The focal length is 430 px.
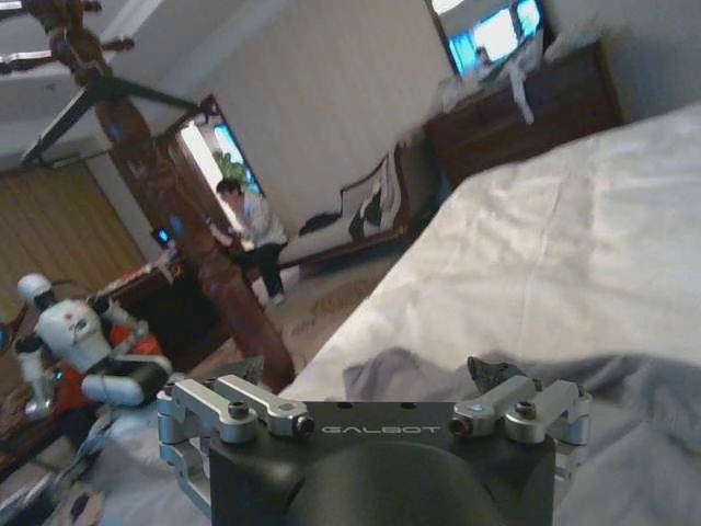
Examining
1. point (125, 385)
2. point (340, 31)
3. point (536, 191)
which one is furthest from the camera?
point (340, 31)

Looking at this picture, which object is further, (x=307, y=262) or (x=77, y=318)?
(x=307, y=262)

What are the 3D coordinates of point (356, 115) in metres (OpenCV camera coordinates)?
(0.098, -1.344, 3.840)

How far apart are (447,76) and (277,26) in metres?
1.628

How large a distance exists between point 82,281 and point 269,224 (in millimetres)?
2373

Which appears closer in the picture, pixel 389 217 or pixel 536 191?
pixel 536 191

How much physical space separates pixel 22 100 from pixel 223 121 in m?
1.750

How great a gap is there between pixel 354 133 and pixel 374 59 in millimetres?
643

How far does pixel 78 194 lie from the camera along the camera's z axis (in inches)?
192.16

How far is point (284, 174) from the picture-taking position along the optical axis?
14.797 ft

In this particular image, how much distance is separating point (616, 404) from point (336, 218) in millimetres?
3997

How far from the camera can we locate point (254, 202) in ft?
13.027

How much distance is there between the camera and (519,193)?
124.3 cm

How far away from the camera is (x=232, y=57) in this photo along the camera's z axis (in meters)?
4.186

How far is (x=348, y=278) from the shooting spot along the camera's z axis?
360.1cm

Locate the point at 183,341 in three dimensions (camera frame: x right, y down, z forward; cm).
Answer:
(-127.5, 59.6, 337.1)

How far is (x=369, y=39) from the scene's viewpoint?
3502 mm

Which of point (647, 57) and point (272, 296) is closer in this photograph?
point (647, 57)

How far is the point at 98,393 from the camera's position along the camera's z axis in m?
2.263

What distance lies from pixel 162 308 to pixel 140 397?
3.930 ft

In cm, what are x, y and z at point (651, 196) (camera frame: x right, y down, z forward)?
(57.9, -13.1, 80.6)

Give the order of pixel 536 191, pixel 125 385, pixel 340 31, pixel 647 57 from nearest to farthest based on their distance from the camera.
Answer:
pixel 536 191 < pixel 125 385 < pixel 647 57 < pixel 340 31

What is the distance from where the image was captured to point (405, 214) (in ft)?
10.526
